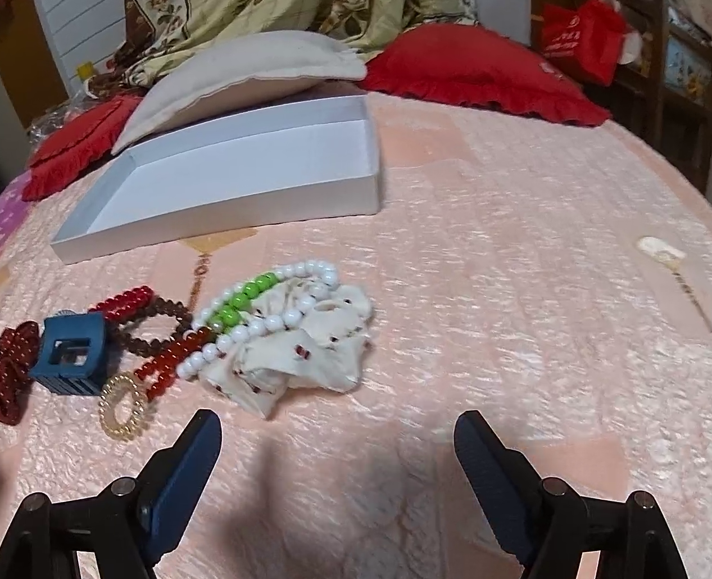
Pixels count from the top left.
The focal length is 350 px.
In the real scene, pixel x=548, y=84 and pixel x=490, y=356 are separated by 443 mm, point to point.
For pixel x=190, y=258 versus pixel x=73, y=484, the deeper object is pixel x=190, y=258.
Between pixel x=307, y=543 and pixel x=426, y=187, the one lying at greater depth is pixel x=426, y=187.
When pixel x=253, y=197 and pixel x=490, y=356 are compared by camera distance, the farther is pixel x=253, y=197.
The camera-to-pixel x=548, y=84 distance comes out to 377 mm.
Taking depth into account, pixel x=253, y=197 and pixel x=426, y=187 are 140 mm apart.
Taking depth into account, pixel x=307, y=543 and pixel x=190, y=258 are 216 mm apart.
